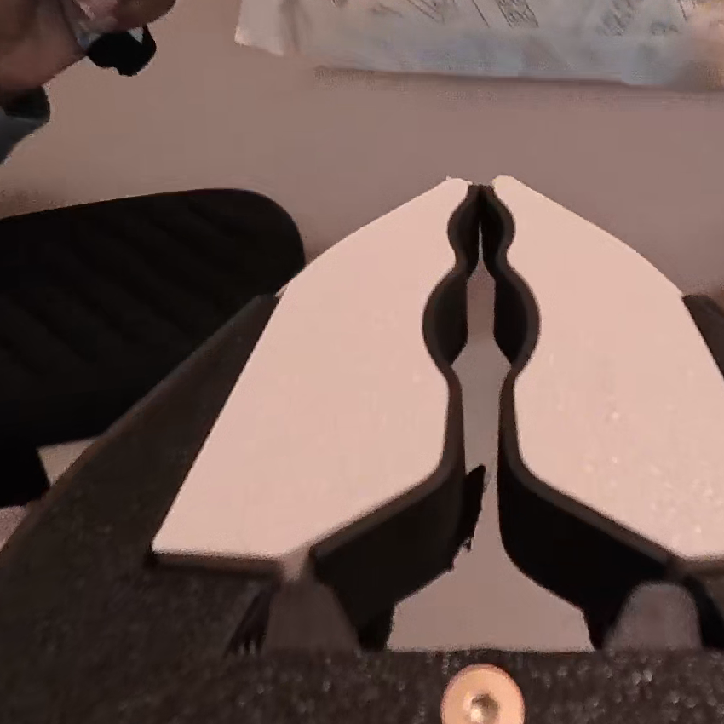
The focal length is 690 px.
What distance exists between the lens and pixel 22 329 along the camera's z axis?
31.8cm

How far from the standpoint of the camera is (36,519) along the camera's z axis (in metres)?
0.078

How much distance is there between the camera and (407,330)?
0.091 meters

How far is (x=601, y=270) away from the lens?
3.75 inches

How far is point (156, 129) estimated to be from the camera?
427 mm

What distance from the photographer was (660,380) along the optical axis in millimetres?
79

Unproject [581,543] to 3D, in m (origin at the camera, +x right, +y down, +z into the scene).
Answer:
(0.022, 0.017, 0.070)

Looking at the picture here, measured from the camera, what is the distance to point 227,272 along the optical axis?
0.319 m

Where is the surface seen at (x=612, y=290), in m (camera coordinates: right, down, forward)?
(0.036, -0.011, 0.092)

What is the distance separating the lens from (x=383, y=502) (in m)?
0.073

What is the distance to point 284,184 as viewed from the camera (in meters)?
0.379

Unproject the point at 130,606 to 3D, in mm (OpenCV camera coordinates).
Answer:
(-19, 20, 69)
